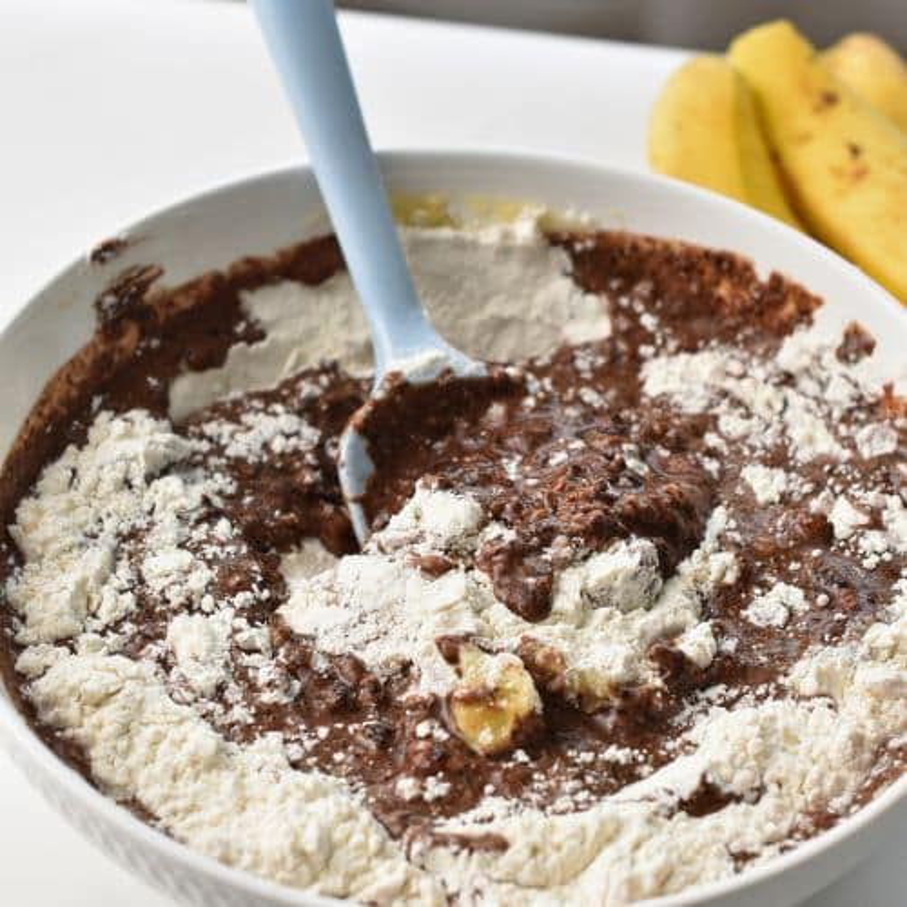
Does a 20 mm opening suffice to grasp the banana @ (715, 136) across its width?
no

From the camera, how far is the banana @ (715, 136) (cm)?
82.2 cm

